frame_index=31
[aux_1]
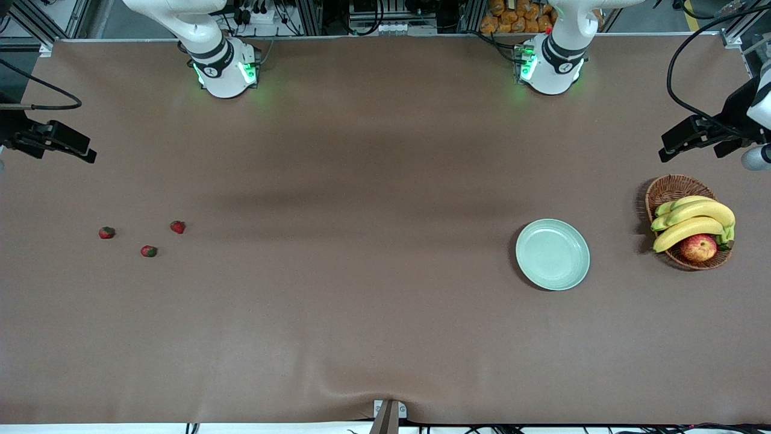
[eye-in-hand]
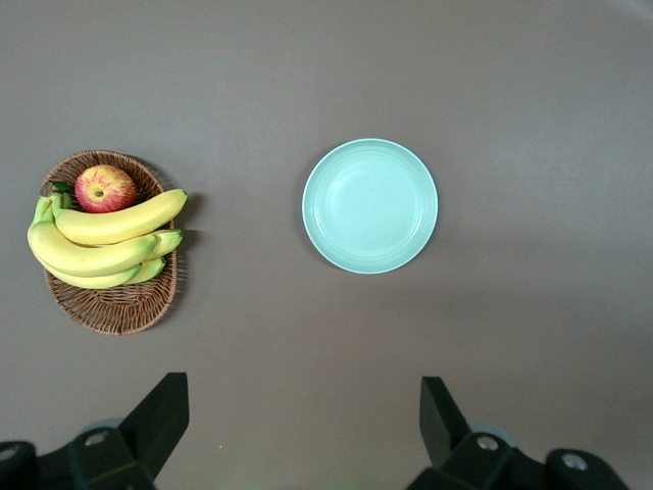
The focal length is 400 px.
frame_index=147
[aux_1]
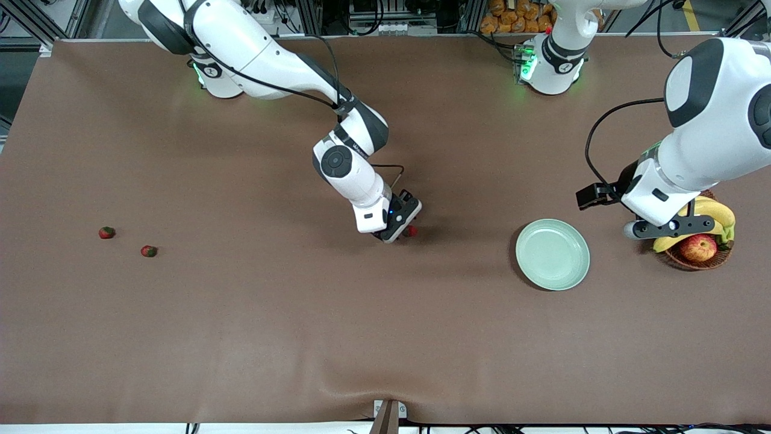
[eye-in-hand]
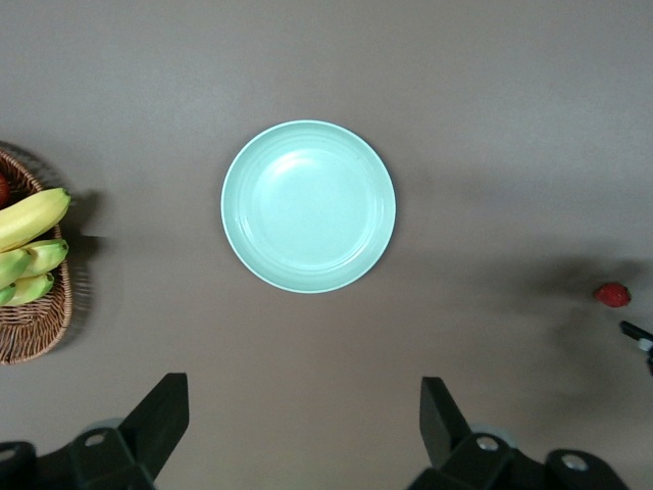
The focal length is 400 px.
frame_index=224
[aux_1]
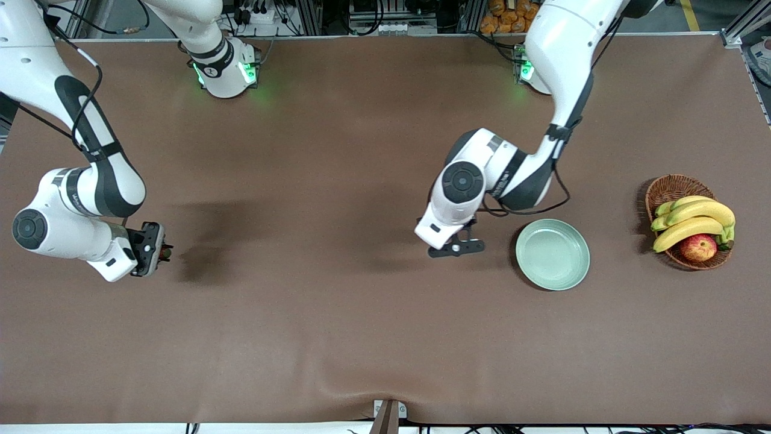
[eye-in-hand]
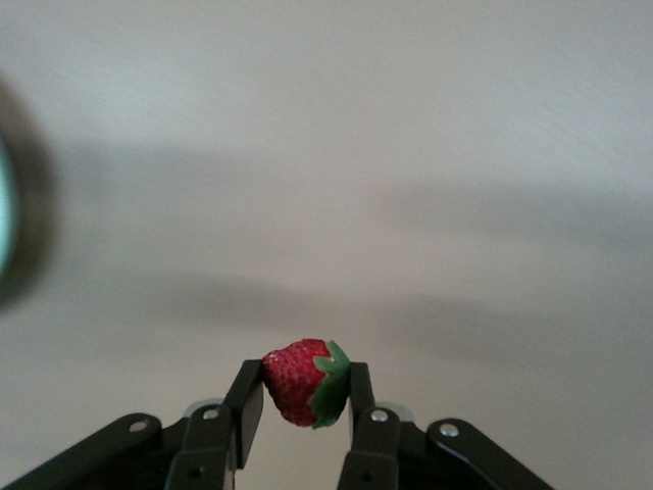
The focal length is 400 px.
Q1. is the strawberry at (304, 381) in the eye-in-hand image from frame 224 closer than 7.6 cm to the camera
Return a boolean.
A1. False

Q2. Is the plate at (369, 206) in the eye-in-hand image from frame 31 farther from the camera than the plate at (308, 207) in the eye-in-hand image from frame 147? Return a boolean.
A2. True

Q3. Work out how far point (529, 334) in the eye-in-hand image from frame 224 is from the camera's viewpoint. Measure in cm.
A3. About 25.3 cm.

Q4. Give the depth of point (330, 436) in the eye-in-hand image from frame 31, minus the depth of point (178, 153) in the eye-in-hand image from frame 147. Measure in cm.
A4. 20.8 cm.

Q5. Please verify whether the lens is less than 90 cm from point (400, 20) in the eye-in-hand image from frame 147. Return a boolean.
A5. True

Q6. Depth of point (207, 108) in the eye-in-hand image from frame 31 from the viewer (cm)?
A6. About 58.6 cm.

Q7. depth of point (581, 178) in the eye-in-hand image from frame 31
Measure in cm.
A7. About 59.5 cm.

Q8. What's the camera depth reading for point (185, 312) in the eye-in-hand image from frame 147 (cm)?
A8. About 51.5 cm.

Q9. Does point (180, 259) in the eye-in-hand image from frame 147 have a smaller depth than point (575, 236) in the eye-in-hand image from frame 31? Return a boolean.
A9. True

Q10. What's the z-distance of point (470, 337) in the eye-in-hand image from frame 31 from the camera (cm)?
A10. About 63.7 cm.

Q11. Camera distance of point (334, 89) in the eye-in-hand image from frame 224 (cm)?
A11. About 22.7 cm.

